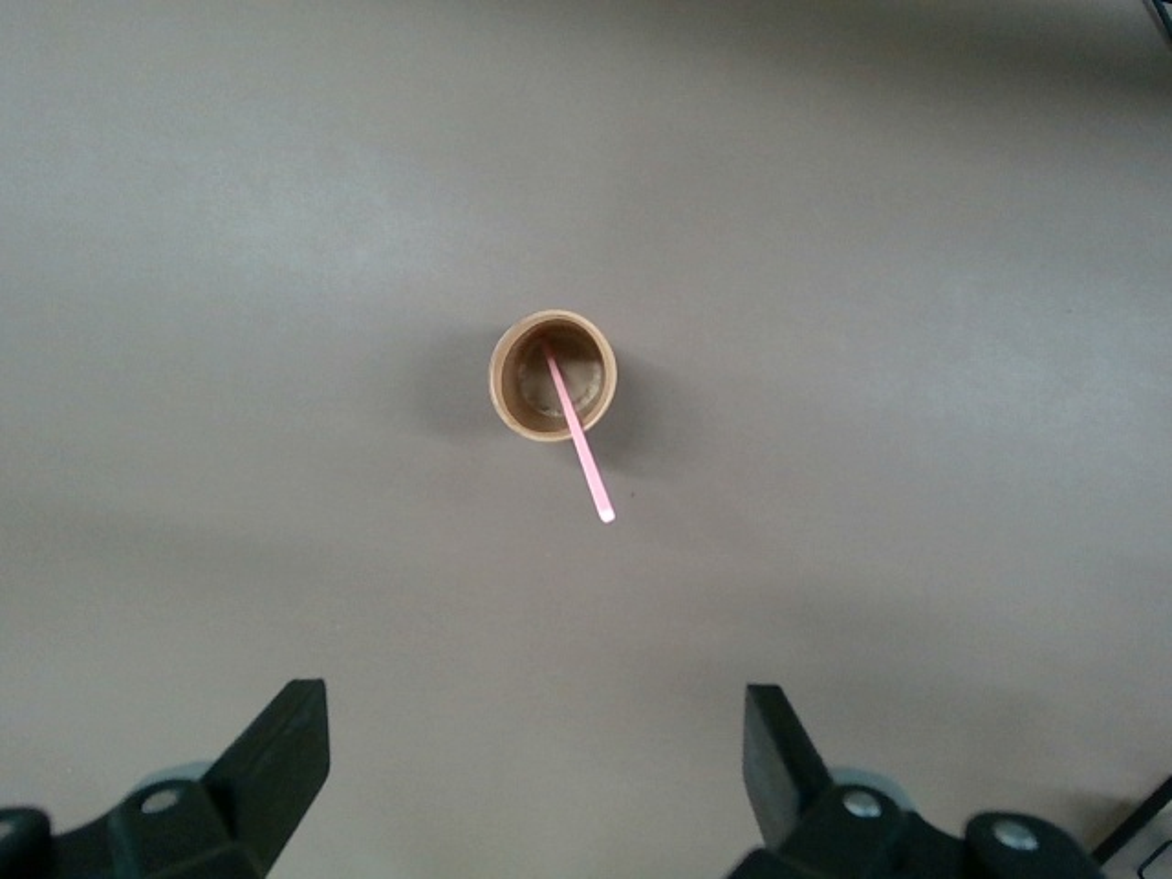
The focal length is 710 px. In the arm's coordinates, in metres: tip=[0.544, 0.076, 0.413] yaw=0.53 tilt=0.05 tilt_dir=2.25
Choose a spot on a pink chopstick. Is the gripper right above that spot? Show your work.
Pink chopstick: at (605, 508)
Going straight down, the gripper lands at: (576, 481)
Gap right in the picture ≈ 0.019 m
Gap up in the picture ≈ 0.009 m, ignoring height (the point only appears below the landing spot because of the viewpoint)
Picture right, in the arm's axes = (cos(yaw), sin(yaw)) = (cos(0.53), sin(0.53)) = (0.863, 0.506)
Picture up, in the arm's axes = (-sin(yaw), cos(yaw)) = (-0.506, 0.863)
Move = gap right * picture right + gap up * picture up = 0.019 * (0.863, 0.506) + 0.009 * (-0.506, 0.863) = (0.012, 0.017) m
New position = tip + move = (0.544, 0.076) + (0.012, 0.017) = (0.556, 0.093) m
Length of the move = sqrt(0.012^2 + 0.017^2) = 0.021 m
Lined up (within 0.02 m)? 0.021 >= 0.02, so no
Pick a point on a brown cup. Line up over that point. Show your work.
Brown cup: at (583, 376)
Going straight down, the gripper lands at: (576, 481)
Gap right in the picture ≈ 0.007 m
Gap up in the picture ≈ 0.085 m
Picture right, in the arm's axes = (cos(yaw), sin(yaw)) = (cos(0.53), sin(0.53)) = (0.863, 0.506)
Picture up, in the arm's axes = (-sin(yaw), cos(yaw)) = (-0.506, 0.863)
Move = gap right * picture right + gap up * picture up = 0.007 * (0.863, 0.506) + 0.085 * (-0.506, 0.863) = (-0.037, 0.077) m
New position = tip + move = (0.544, 0.076) + (-0.037, 0.077) = (0.507, 0.153) m
Length of the move = sqrt((-0.037)^2 + 0.077^2) = 0.085 m
Lined up to begin with (within 0.02 m)? 0.085 >= 0.02, so no
